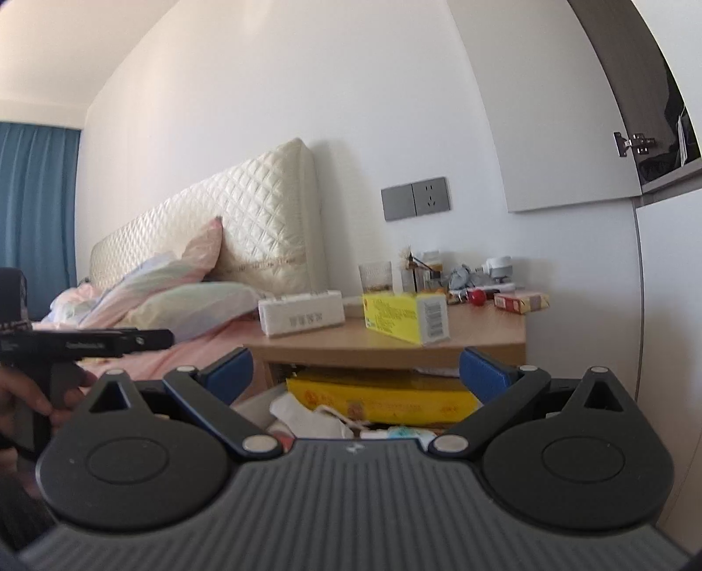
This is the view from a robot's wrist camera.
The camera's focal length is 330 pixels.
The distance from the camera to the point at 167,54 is 52.9 inches.
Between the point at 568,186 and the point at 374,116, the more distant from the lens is the point at 374,116.
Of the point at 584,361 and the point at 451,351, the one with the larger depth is the point at 584,361.
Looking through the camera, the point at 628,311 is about 22.7 inches away.
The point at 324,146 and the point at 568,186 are 26.8 inches apart.
